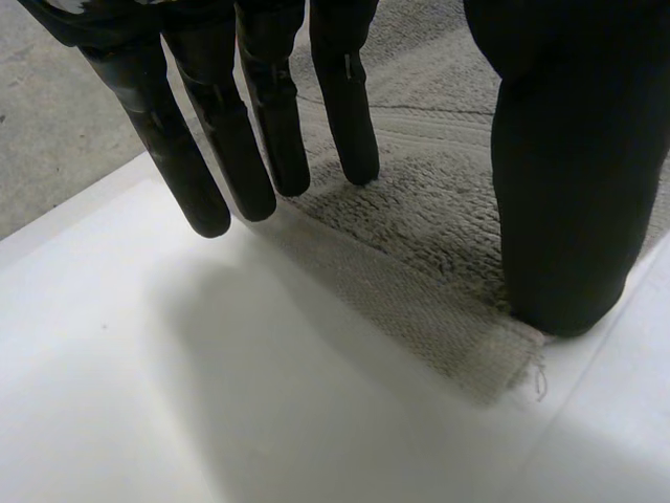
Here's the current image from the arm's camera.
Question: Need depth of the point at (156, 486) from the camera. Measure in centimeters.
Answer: 9.9 cm

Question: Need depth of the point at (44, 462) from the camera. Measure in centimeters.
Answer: 12.3 cm

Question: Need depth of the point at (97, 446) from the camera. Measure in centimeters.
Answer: 11.9 cm

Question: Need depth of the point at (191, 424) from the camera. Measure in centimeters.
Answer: 11.1 cm

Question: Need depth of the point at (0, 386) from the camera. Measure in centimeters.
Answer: 17.4 cm

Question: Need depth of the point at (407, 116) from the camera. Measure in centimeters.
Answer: 20.7 cm

